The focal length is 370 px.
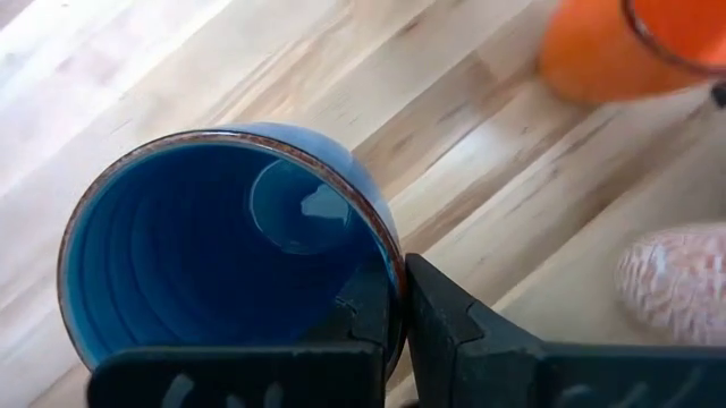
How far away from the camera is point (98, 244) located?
4.00 inches

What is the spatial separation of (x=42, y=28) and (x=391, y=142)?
257 millimetres

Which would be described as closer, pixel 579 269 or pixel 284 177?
pixel 284 177

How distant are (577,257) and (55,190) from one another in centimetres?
35.3

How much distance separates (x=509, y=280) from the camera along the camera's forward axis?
10.31 inches

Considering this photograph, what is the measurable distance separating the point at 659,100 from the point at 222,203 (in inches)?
11.70

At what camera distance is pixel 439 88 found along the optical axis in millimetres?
257

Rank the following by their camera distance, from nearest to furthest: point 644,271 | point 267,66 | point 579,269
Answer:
point 644,271 < point 579,269 < point 267,66

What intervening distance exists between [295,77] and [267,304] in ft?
0.56

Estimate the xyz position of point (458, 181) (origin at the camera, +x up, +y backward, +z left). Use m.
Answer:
(0.018, -0.259, -0.066)

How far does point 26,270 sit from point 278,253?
22.6 cm

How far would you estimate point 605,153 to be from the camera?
0.26 meters

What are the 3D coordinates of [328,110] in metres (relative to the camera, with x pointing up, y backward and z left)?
(0.068, -0.257, 0.026)

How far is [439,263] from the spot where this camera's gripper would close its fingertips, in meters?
0.16

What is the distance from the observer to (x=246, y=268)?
15.3 centimetres

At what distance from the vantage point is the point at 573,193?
0.852 feet

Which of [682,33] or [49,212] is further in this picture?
[49,212]

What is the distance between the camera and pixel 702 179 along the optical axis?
0.703 feet

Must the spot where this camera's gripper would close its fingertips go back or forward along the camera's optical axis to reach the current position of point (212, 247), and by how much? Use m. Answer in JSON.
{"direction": "forward", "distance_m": 0.035}

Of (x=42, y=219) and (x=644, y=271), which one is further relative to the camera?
(x=42, y=219)

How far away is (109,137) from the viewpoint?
25.8 cm

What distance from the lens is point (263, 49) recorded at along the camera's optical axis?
25.6 cm

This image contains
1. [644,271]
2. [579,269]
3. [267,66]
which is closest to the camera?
[644,271]

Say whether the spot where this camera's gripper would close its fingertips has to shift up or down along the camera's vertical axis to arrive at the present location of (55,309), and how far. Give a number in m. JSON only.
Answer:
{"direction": "down", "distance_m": 0.055}

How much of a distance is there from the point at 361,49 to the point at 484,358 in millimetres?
245

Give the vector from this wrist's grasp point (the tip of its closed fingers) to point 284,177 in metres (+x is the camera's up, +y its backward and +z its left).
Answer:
(0.032, -0.056, 0.047)

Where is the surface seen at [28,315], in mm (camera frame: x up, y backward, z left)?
(-78, -263, 243)
